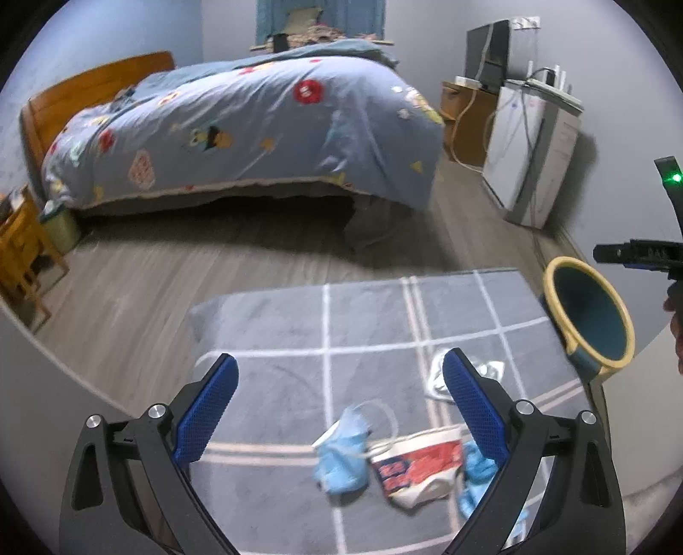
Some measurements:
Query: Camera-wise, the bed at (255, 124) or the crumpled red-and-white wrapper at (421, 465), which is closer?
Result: The crumpled red-and-white wrapper is nearer the lens.
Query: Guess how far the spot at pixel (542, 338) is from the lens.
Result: The depth is 30.9cm.
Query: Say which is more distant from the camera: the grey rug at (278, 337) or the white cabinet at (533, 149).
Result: The white cabinet is the more distant one.
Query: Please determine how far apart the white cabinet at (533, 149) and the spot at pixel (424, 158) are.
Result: Estimated: 56.3cm.
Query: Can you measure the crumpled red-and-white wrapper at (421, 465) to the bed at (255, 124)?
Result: It comes to 77.8cm.
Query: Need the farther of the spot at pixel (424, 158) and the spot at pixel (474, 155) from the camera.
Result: The spot at pixel (474, 155).
